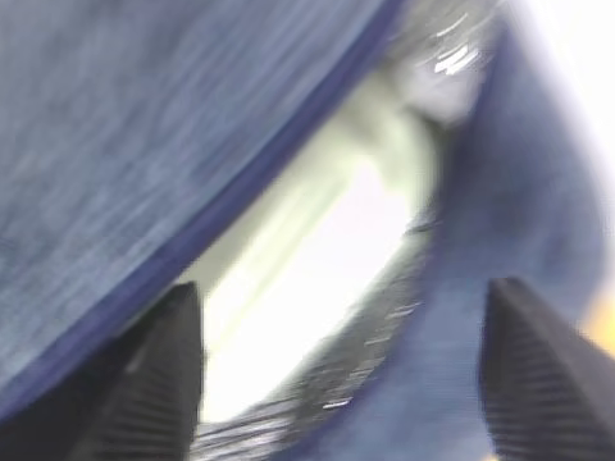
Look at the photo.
The distance from the camera to the spot at pixel (x=176, y=293) is 11.2 cm.
The distance from the camera to the spot at pixel (x=78, y=432) is 7.5 cm.
The distance from the camera to the spot at pixel (x=578, y=339) is 9.3 cm.
